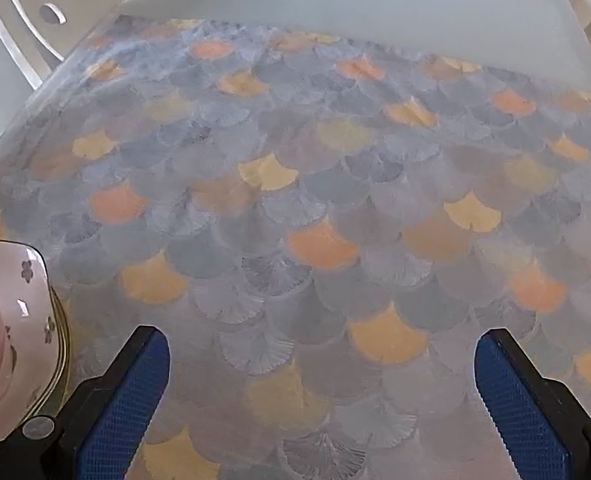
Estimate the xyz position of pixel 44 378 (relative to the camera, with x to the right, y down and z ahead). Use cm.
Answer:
(-16.9, 9.5, 26.6)

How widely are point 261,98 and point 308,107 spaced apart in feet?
0.174

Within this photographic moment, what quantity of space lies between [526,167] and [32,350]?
48.1 centimetres

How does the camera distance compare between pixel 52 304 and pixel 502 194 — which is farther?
pixel 502 194

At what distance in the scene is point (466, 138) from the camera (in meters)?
0.454

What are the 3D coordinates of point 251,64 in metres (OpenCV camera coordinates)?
(-0.054, -0.211, 0.521)

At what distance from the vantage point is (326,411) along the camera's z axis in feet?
0.998

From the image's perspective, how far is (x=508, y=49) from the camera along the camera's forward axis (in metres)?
0.566

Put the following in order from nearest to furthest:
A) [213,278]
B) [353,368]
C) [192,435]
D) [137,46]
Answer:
[192,435] → [353,368] → [213,278] → [137,46]

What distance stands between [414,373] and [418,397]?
0.018 meters

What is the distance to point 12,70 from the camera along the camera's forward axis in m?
1.042

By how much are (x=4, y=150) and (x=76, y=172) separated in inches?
4.61

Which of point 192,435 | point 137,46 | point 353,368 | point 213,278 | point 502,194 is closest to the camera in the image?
point 192,435

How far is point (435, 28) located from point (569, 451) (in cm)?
63.9

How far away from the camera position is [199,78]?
50.3cm

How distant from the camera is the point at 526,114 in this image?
0.481m

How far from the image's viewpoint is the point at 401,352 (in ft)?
1.075

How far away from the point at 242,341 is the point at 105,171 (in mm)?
224

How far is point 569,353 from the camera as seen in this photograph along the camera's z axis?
320 mm

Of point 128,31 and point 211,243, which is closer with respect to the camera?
point 211,243

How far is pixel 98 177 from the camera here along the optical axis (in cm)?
41.9

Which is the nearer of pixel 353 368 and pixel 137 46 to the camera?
pixel 353 368

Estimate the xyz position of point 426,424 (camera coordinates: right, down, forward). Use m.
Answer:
(0.091, 0.132, 0.297)
